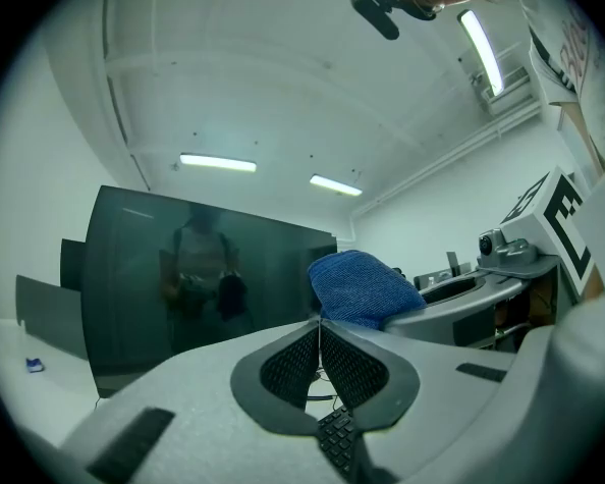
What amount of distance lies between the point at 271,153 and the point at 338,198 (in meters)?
2.136

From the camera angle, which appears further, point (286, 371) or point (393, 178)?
point (393, 178)

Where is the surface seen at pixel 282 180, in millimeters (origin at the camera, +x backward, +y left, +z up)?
(-3359, 460, 1386)

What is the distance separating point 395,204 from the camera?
3.213 meters

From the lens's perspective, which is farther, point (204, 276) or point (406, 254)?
point (406, 254)

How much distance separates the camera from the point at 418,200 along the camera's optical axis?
2.715m

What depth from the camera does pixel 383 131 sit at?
7.072 feet

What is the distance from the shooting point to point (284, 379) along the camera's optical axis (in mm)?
63

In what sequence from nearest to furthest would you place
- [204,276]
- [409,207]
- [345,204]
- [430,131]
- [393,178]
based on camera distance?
1. [204,276]
2. [430,131]
3. [409,207]
4. [393,178]
5. [345,204]

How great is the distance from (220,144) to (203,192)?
1.193 meters

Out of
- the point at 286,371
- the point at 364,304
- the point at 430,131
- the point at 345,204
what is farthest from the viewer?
the point at 345,204

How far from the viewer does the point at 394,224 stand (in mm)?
3232

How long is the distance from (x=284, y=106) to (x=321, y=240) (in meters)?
2.439

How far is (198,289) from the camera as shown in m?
0.241

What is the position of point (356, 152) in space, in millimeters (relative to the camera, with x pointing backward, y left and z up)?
(-2664, -1044, 1772)

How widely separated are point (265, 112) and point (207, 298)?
8.789 ft

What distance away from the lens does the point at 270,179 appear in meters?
3.289

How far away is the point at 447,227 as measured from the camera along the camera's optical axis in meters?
2.173

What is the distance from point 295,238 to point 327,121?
8.502 ft

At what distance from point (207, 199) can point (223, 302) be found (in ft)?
11.591

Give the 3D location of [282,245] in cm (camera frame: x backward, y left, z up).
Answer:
(-37.7, 4.9, -0.7)

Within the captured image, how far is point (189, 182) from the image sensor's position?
9.583 ft

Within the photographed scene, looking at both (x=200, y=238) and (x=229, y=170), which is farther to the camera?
(x=229, y=170)
